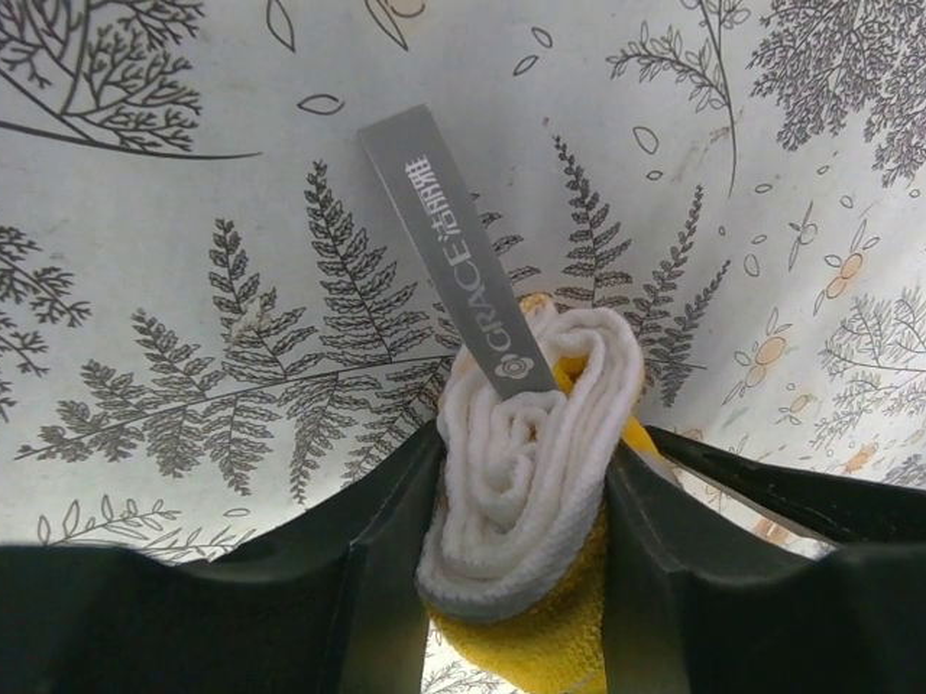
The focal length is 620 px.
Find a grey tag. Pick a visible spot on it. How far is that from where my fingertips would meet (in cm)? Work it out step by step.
Where the fingertips would meet: pixel (515, 435), depth ≈ 14.9 cm
Grey tag: pixel (402, 140), depth ≈ 10.5 cm
Ahead = object depth − fingertip depth = 10.5 − 14.9 = -4.4 cm
Right of the fingertips ≈ -1.8 cm
Down from the fingertips ≈ -5.6 cm
Straight-line distance = √(ahead² + right² + down²) = √((-4.4)² + (-1.8)² + (-5.6)²) = 7.3 cm
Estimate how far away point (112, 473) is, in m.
0.115
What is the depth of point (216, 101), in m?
0.091
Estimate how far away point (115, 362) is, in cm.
10.4
